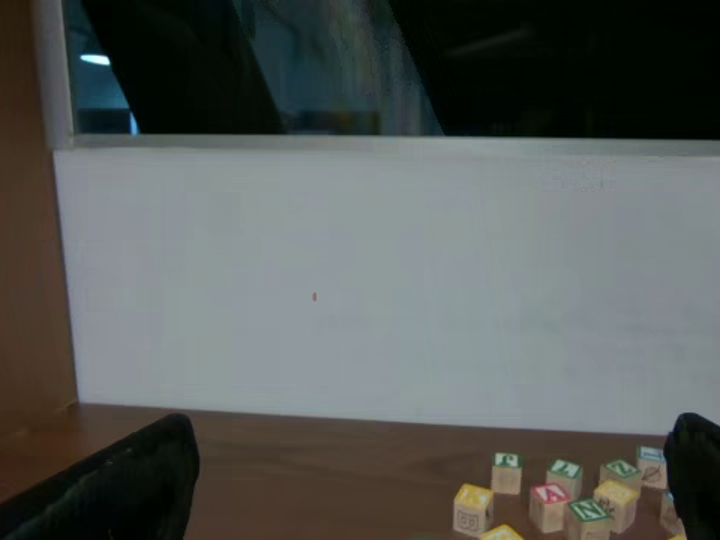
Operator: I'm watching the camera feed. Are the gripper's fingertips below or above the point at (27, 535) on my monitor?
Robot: Above.
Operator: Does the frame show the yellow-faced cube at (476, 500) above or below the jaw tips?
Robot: Below.
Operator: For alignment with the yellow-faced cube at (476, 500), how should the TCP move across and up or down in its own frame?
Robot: Right 1.7 in / down 12.3 in.
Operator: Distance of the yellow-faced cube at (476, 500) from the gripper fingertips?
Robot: 15.5 in.
